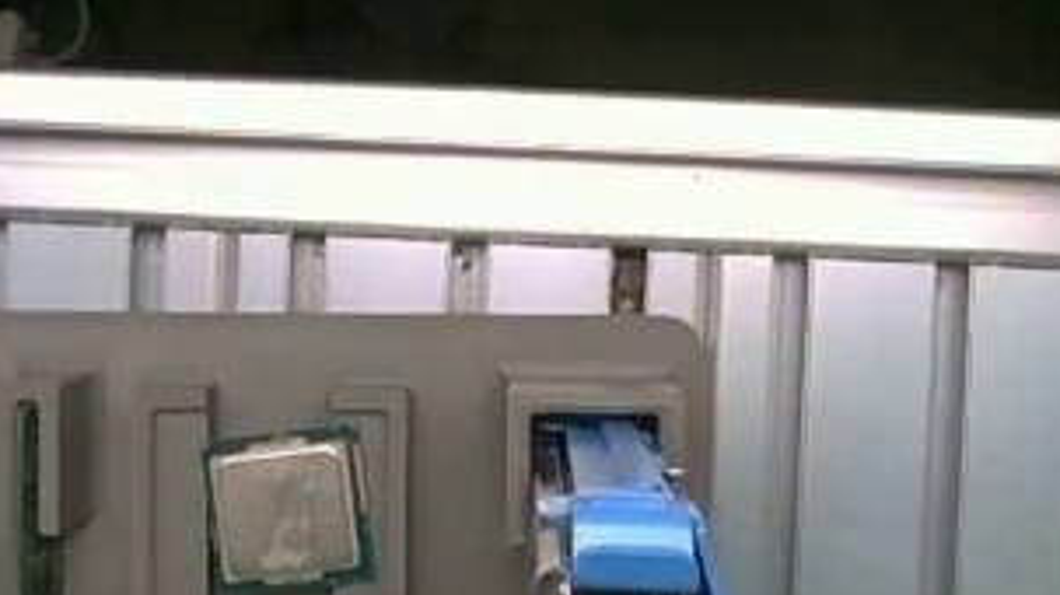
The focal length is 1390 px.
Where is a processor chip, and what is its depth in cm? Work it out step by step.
Pixel: (285, 491)
Endpoints: (280, 435), (296, 585)
Span in pixels = sqrt((296 - 280)^2 + (585 - 435)^2) = 151 px
Real span ≈ 3.5 cm
Distance from the camera = focal length * real span / span in pixels = 1390 * 3.5 / 151 = 32.2 cm
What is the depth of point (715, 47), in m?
1.149
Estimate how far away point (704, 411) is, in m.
0.337
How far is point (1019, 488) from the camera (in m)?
0.339
